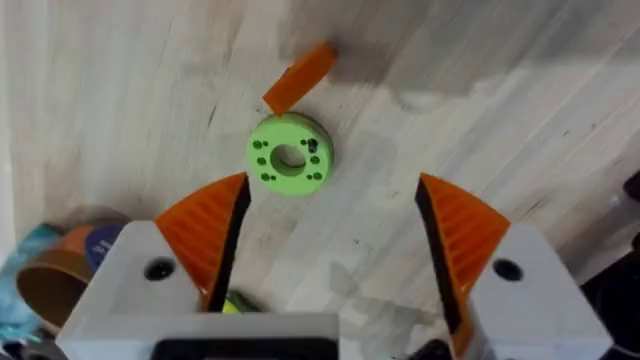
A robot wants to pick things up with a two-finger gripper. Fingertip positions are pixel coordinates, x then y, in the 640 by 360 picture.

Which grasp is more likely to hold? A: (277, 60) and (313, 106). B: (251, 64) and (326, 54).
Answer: A

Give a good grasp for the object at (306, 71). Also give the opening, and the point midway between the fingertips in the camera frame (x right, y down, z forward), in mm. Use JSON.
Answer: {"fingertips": [[282, 58], [316, 101]], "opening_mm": 43, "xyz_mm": [-19, -74, 287]}

